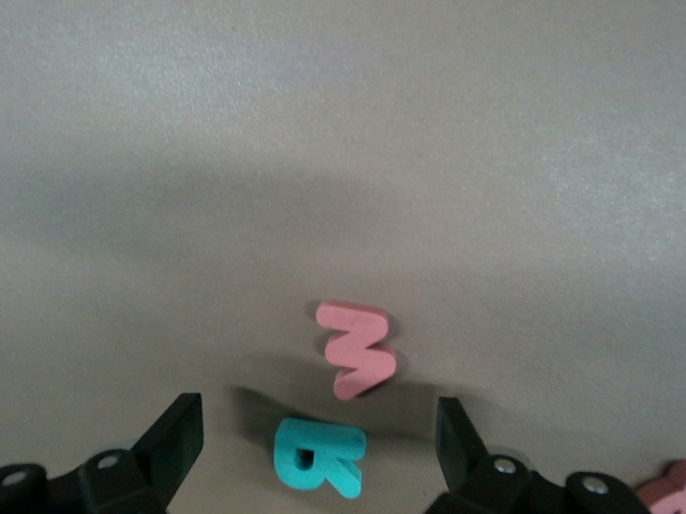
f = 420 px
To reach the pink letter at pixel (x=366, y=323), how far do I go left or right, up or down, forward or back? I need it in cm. right: 1.7, up: 4.2 and back: 1.7
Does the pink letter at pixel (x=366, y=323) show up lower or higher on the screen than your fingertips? higher
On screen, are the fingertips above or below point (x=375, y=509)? above
